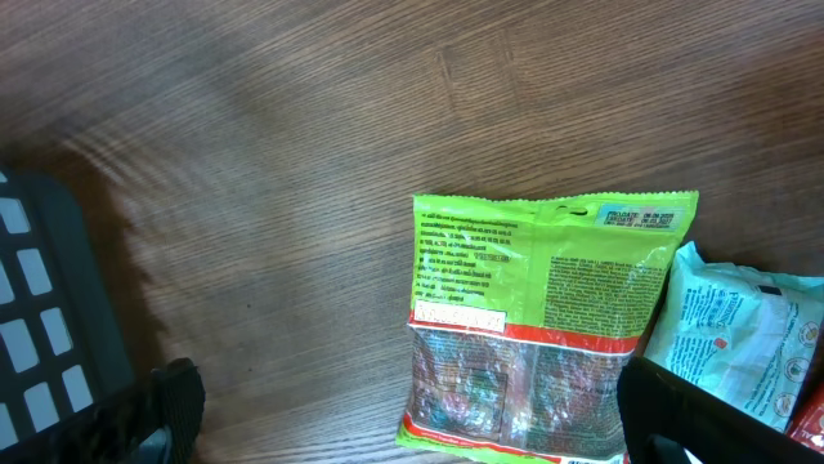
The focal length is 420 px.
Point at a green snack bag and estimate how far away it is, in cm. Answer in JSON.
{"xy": [542, 271], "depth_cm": 22.0}
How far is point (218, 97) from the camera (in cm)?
26.3
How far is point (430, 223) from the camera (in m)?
0.23
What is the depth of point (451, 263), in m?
0.23
